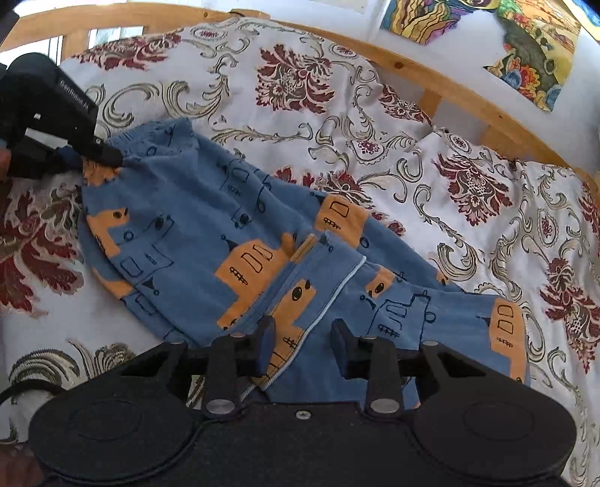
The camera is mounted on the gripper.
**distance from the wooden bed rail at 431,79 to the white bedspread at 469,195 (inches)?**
14.6

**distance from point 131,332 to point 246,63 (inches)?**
16.9

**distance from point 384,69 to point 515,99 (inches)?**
14.8

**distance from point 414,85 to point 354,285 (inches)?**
24.6

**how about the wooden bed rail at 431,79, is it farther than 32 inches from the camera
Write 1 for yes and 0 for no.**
0

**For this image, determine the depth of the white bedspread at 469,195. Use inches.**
15.0

